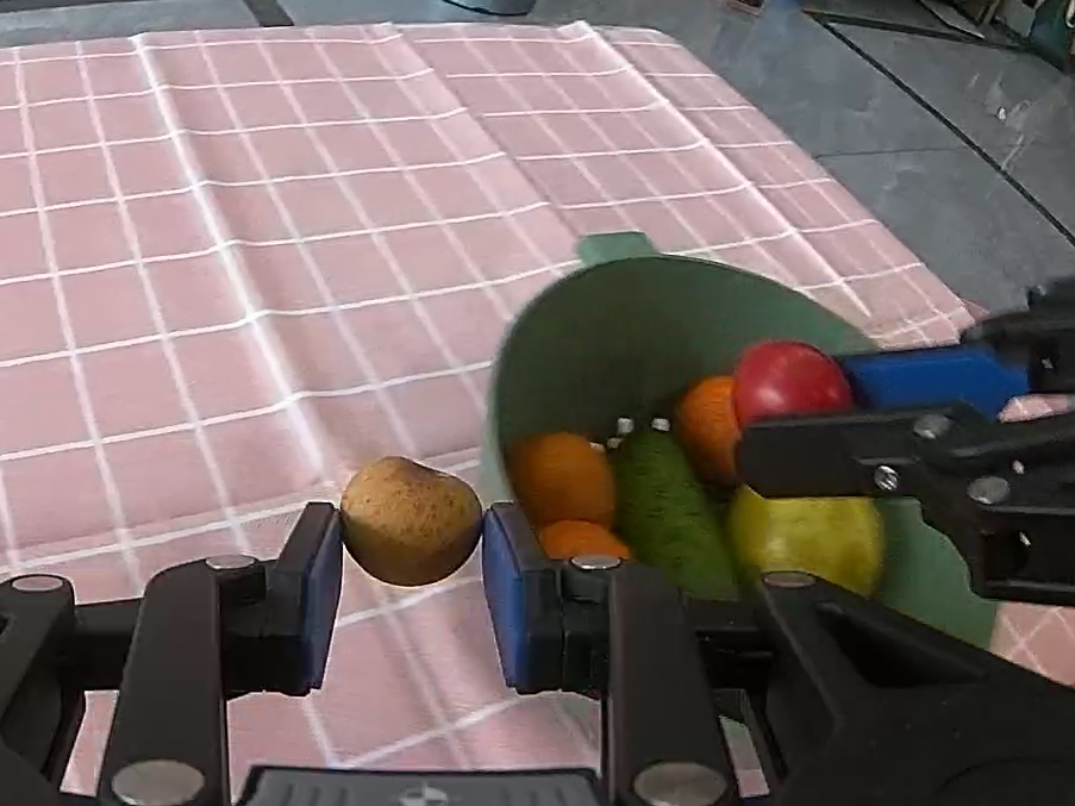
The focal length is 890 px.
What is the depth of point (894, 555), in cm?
30.0
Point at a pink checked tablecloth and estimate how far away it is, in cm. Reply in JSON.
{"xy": [2, 294], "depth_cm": 34.4}
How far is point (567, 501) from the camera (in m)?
0.29
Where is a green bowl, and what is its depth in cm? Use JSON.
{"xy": [610, 318], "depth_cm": 32.4}
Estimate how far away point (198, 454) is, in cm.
31.3
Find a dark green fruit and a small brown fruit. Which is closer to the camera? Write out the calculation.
Dark green fruit: pixel (669, 508), depth ≈ 28.8 cm
Small brown fruit: pixel (410, 520), depth ≈ 15.7 cm
Depths: 15.7 < 28.8
Answer: small brown fruit
